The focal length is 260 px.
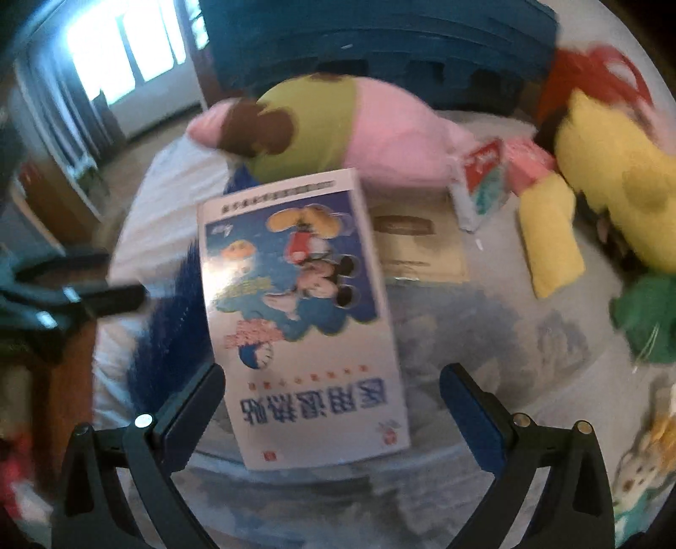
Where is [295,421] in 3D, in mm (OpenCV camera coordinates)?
(-20, 71, 126)

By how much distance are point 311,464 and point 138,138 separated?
428.1 cm

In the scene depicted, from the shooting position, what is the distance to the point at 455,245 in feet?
0.649

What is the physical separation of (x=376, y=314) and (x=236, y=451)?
129mm

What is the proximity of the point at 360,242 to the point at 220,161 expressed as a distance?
11.76 inches

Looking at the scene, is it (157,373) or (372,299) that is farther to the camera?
(157,373)

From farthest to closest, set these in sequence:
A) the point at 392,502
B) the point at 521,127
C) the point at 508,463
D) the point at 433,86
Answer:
the point at 521,127
the point at 433,86
the point at 392,502
the point at 508,463

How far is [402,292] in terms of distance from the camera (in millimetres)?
191

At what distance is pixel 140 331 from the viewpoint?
0.189 metres

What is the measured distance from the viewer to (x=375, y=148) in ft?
0.460

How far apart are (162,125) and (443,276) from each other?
4.109 metres

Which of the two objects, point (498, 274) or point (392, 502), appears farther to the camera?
point (498, 274)

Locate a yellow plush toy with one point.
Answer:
[612,168]

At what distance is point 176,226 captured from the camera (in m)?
0.255

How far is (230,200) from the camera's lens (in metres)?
0.139

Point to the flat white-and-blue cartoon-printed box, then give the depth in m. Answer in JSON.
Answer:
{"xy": [295, 304], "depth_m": 0.133}

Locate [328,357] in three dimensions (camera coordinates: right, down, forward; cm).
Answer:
(-0.3, 3.5, 13.0)

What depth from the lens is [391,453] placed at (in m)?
0.136

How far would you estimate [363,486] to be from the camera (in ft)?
0.415
